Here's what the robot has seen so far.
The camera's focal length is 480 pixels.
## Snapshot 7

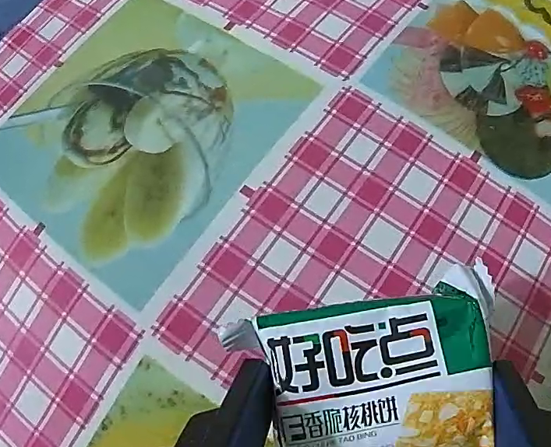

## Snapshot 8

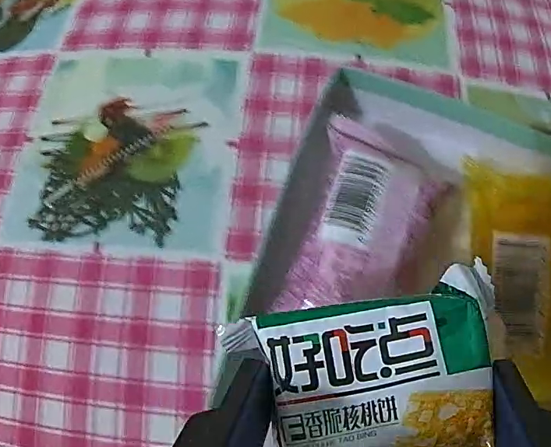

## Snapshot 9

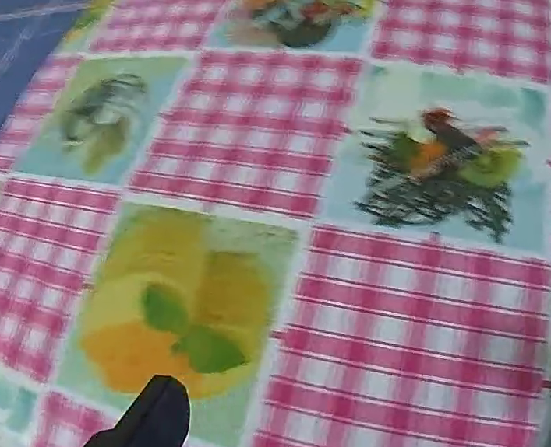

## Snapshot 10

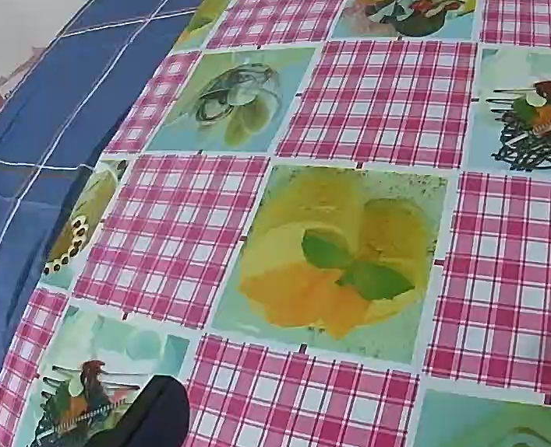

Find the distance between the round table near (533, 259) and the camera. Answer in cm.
22.2
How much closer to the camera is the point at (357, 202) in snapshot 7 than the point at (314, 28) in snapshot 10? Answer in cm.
21.3
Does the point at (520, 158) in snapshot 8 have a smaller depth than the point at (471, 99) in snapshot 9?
yes
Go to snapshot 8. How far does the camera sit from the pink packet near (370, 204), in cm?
18.4
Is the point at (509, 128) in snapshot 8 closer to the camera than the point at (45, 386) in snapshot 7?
no
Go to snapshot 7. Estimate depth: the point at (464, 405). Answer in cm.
10.1
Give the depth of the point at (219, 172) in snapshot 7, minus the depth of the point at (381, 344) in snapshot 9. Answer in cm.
-2.8
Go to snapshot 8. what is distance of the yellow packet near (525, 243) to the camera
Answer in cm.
17.6
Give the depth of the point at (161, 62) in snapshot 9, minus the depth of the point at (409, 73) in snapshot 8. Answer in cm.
8.3
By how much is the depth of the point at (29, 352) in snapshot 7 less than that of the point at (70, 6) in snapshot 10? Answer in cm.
59.6
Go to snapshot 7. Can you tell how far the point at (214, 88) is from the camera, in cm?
19.5
